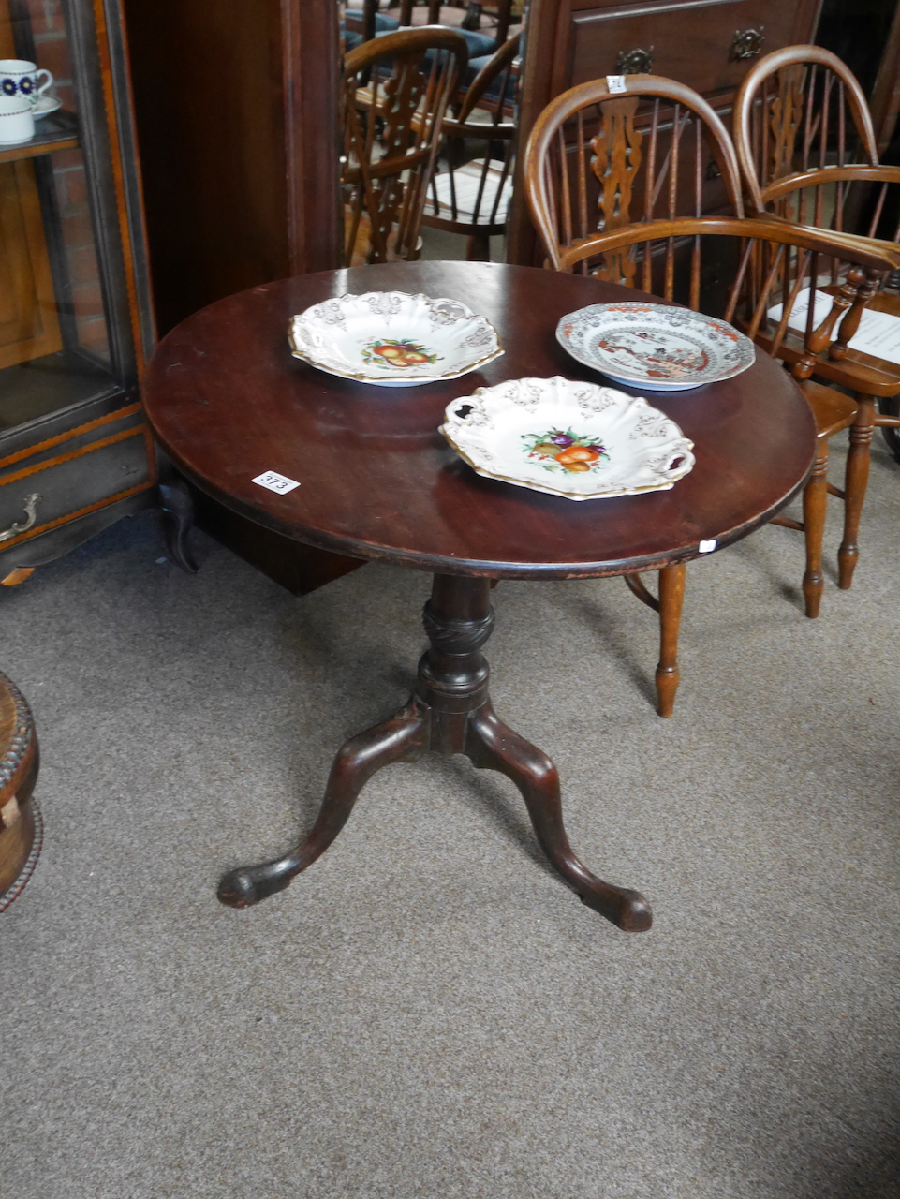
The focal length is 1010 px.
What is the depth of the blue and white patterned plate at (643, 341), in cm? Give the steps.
Opposite edges: (556, 334), (755, 358)
Physical size: about 27.1 cm
Size in the image = sqrt((755 - 556)^2 + (358 - 334)^2) = 200 px
Depth = focal length * physical size / size in the image = 1010 * 27.1 / 200 = 136.9 cm
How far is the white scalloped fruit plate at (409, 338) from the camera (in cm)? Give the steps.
Opposite edges: (288, 338), (498, 338)
Physical size: about 27.4 cm
Size in the image = 498 - 288 = 210 px
Depth = focal length * physical size / size in the image = 1010 * 27.4 / 210 = 131.8 cm
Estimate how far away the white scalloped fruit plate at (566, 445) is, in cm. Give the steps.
Opposite edges: (445, 407), (691, 469)
Physical size: about 27.9 cm
Size in the image = sqrt((691 - 445)^2 + (469 - 407)^2) = 254 px
Depth = focal length * physical size / size in the image = 1010 * 27.9 / 254 = 110.9 cm
